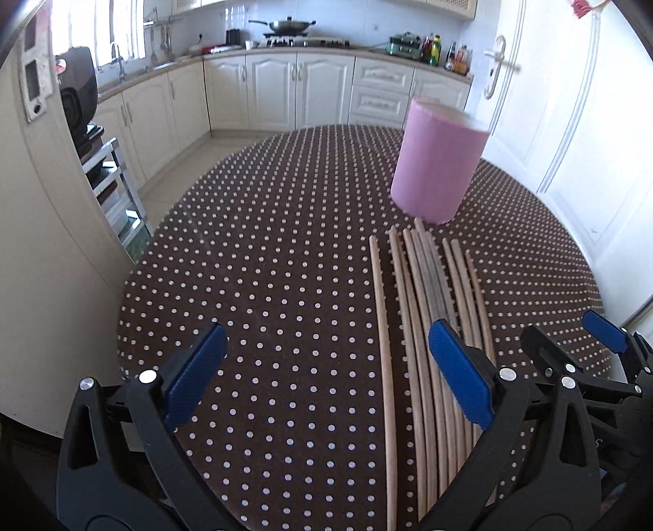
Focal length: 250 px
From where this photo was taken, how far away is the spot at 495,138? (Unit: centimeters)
59.5 cm.
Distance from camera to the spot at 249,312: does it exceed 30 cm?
No.
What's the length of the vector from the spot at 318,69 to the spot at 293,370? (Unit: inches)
70.4 in.
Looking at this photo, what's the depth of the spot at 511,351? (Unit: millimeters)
146 mm.
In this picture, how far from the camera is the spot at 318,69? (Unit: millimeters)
1369 mm.
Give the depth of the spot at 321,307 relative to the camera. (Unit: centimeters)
16.9 cm.
